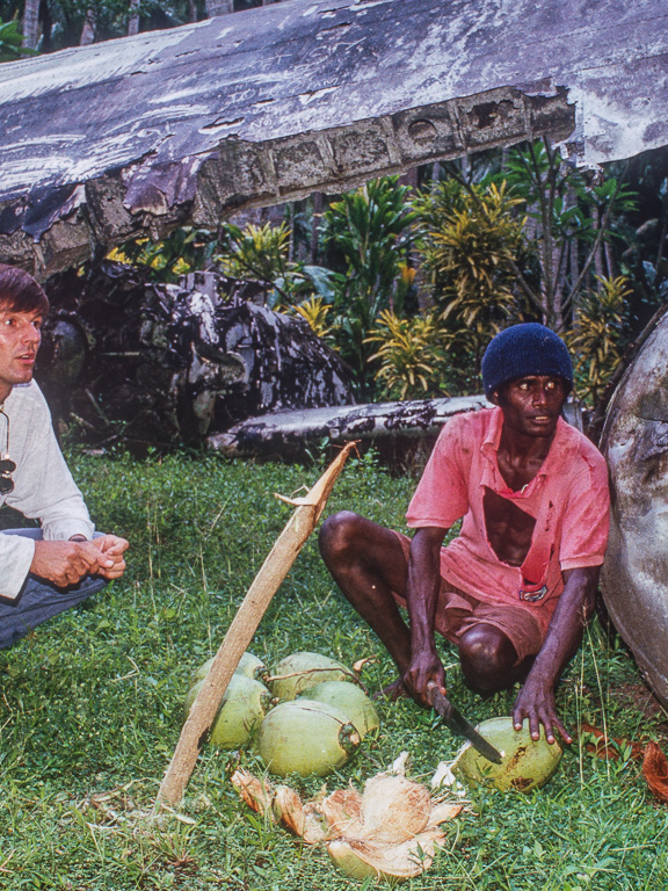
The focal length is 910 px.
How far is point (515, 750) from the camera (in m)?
2.74
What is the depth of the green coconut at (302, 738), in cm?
277.1
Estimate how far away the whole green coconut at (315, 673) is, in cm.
316.4
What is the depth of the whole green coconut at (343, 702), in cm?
297.1
